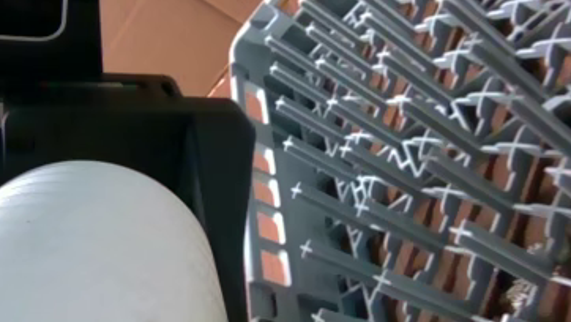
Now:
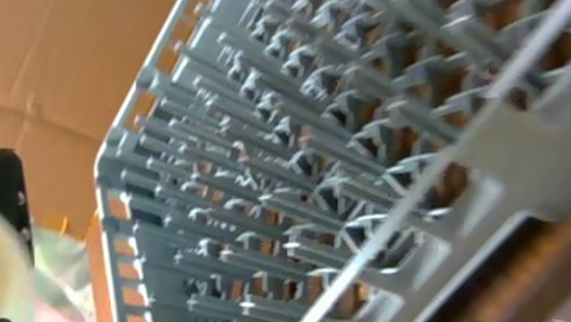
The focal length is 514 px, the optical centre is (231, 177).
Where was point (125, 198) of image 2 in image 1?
[263, 95]
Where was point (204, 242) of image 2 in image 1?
[368, 178]
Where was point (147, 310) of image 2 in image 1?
[284, 248]
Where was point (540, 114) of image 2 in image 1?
out of view
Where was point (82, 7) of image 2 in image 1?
out of view
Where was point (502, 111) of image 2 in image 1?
out of view
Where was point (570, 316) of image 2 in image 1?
out of view
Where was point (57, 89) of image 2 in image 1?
out of view
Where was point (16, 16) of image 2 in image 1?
out of view
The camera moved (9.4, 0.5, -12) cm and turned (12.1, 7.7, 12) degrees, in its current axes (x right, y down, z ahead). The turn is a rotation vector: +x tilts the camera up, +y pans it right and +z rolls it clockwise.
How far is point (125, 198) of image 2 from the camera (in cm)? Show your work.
In image 1: (263, 95)
Lens distortion: small
Corrected for the turn = (263, 95) rotated by (-12.1, -7.7, -12) degrees = (188, 206)
Disparity in x = 188 - 125 = 63 px
Pixels from centre = 188 - 231 = -43 px
Depth = (focal length * move right - pixels from centre * move ahead) / disparity = (514 * 9.4 - (-43) * (-12)) / 63 = (4831.6 - 516) / 63 = 4315.6 / 63 = 68.5 cm
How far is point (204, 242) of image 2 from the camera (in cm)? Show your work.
In image 1: (368, 178)
Lens distortion: small
Corrected for the turn = (368, 178) rotated by (-12.1, -7.7, -12) degrees = (307, 265)
Disparity in x = 307 - 204 = 103 px
Pixels from centre = 307 - 231 = 76 px
Depth = (focal length * move right - pixels from centre * move ahead) / disparity = (514 * 9.4 - 76 * (-12)) / 103 = (4831.6 - (-912)) / 103 = 5743.6 / 103 = 55.8 cm
